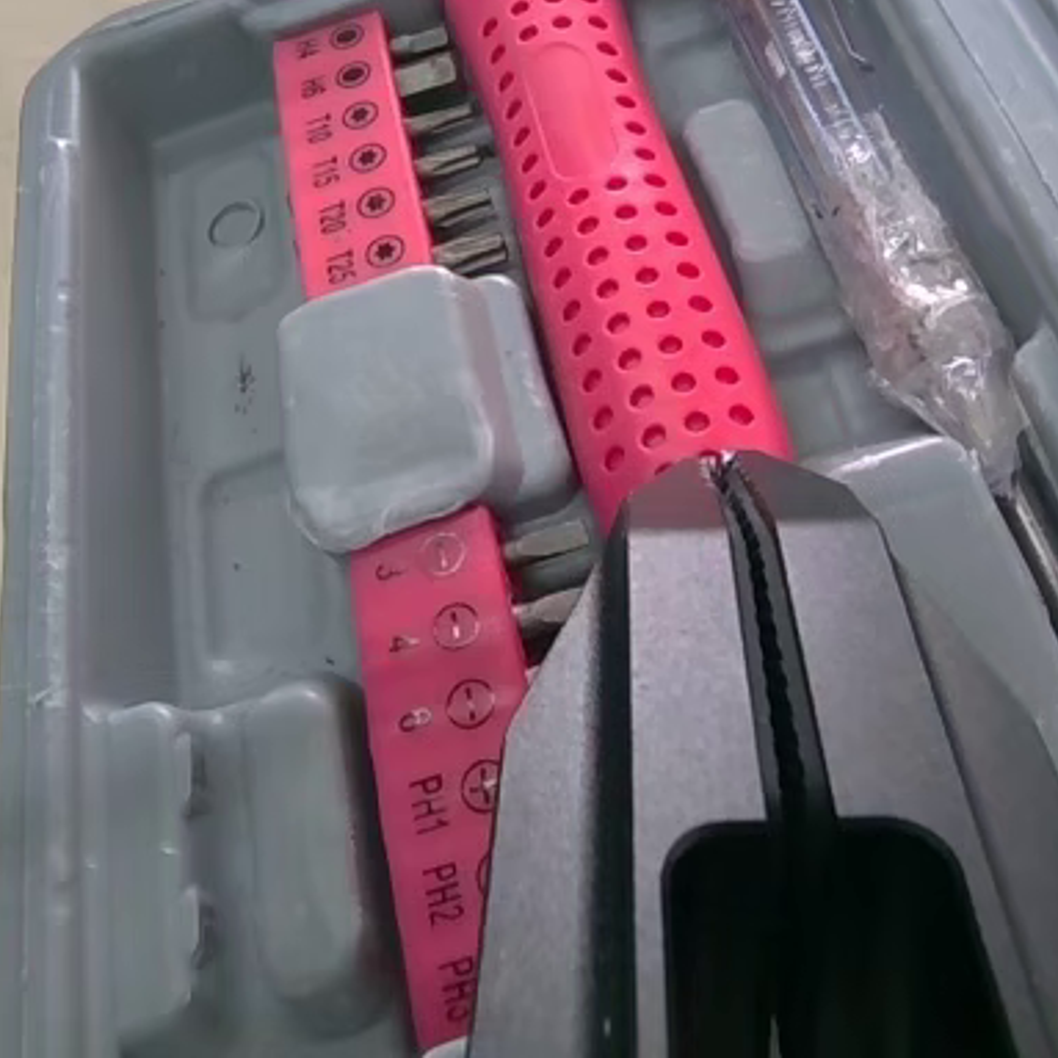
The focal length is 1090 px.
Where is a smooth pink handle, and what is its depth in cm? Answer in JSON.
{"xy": [656, 366], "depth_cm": 11.1}
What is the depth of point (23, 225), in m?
0.137
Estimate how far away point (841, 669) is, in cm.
6.8
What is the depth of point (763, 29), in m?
0.135
